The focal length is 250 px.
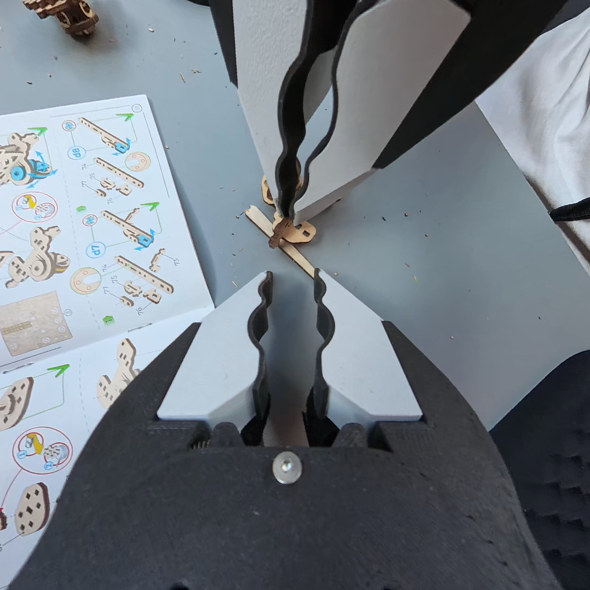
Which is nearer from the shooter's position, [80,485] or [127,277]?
[80,485]

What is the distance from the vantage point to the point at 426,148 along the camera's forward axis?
196 millimetres

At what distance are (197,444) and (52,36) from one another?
276mm

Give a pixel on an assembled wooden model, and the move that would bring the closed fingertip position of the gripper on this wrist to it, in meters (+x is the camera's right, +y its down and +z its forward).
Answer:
[68, 14], offset (-0.142, -0.162, 0.003)

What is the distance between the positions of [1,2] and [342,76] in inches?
10.55

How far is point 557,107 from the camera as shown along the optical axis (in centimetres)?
23.2

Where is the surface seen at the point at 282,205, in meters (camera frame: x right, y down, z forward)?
(-0.006, -0.047, 0.129)

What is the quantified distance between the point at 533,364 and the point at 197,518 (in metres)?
0.222

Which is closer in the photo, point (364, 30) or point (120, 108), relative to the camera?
point (364, 30)

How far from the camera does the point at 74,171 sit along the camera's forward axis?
5.90 inches

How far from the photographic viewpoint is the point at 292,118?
0.096 metres

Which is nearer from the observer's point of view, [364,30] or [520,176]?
[364,30]

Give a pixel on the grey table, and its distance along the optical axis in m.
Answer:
[431, 287], 0.172 m

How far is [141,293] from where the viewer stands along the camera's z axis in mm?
139

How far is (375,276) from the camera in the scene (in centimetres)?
16.7

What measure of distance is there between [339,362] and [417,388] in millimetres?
23

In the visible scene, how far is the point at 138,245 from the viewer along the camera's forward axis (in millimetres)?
143

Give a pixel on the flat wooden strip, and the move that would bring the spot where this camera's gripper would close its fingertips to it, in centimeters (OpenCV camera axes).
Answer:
(293,252), offset (0.0, -1.3, 0.6)

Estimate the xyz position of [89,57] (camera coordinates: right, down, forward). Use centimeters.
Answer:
(-14.0, -16.2, 16.9)

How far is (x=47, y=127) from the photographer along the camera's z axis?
15.4 centimetres
